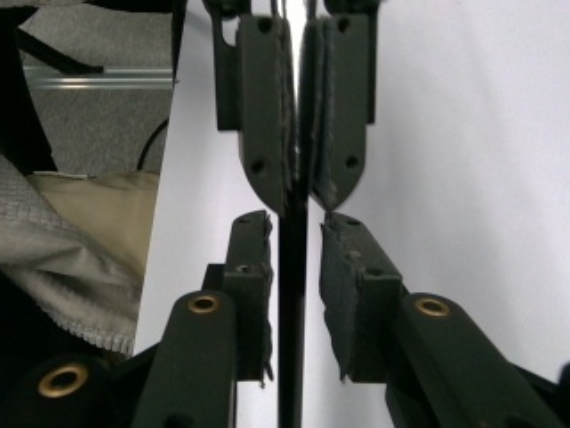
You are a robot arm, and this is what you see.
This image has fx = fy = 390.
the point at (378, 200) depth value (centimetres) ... 22
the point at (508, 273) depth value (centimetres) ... 20
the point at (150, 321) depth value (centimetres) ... 18
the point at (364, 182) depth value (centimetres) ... 22
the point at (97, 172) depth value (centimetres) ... 93
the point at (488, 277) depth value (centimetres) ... 20
